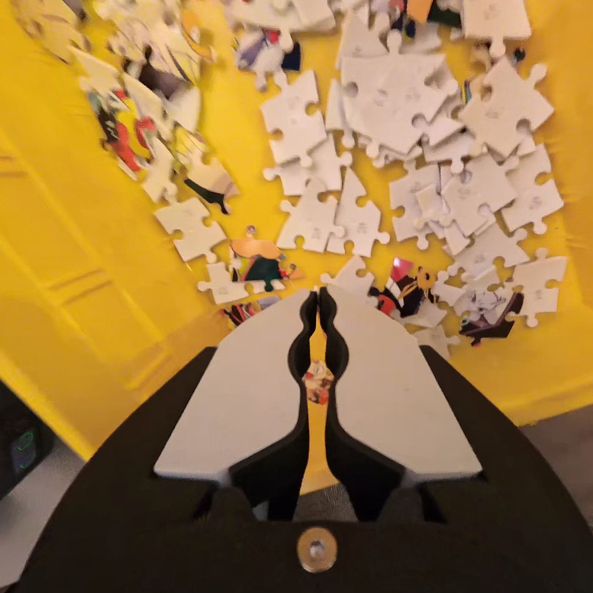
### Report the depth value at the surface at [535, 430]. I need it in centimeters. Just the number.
22.1

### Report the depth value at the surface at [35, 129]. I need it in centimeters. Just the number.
14.6

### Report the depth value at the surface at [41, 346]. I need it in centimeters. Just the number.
11.4

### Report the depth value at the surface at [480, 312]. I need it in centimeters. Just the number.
17.1

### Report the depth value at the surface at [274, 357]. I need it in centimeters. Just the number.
9.0

